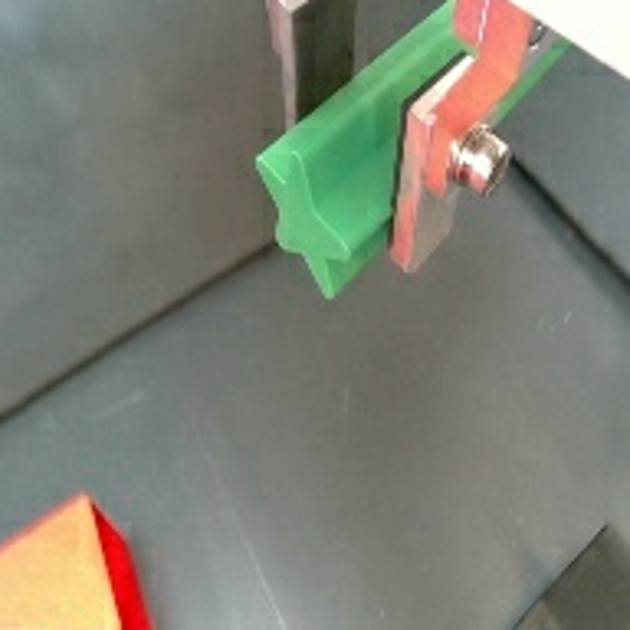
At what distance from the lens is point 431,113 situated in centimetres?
10.5

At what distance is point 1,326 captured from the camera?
271mm

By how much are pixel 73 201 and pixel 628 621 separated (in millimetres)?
302

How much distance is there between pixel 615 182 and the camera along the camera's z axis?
31.0 cm

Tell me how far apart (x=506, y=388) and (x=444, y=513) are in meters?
0.067

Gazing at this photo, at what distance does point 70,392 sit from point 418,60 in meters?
0.236

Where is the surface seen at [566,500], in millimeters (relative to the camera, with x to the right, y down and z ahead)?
(127, 70, 257)

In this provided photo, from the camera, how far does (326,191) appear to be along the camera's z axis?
13.3 centimetres

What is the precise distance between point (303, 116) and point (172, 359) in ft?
0.599

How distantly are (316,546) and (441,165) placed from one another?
0.180 meters

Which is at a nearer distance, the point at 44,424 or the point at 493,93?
the point at 493,93

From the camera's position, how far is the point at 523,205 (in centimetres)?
34.1

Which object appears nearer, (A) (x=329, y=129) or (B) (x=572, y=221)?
(A) (x=329, y=129)

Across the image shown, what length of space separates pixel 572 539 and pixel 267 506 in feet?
0.495

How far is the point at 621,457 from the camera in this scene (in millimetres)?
266

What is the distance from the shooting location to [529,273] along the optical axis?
31.8 centimetres

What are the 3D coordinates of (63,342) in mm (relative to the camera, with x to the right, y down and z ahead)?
(-137, 11, 284)

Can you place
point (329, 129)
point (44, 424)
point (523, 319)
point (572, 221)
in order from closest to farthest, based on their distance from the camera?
point (329, 129)
point (44, 424)
point (523, 319)
point (572, 221)

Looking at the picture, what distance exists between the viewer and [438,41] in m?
0.148

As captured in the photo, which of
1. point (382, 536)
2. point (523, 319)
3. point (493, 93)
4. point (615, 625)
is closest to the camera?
point (493, 93)

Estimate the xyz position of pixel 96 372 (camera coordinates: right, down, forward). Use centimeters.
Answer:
(-12.3, 2.4, 29.5)

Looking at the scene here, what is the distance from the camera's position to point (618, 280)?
31.4cm

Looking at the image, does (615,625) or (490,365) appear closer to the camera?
(615,625)
